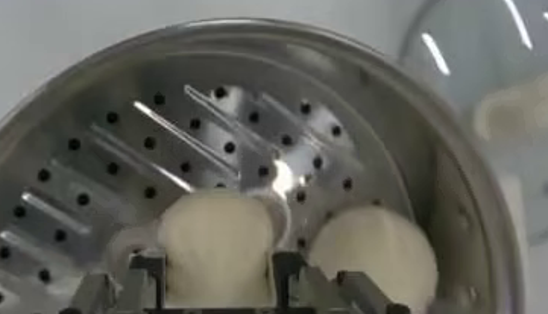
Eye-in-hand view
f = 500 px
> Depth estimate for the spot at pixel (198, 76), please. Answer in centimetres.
approximately 27.7 cm
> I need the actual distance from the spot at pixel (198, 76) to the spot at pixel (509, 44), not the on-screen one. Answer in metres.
approximately 0.392 m
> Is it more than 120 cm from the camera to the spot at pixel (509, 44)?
no
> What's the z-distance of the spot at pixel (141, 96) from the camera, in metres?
approximately 0.266 m
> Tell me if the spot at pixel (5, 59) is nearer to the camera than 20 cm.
no
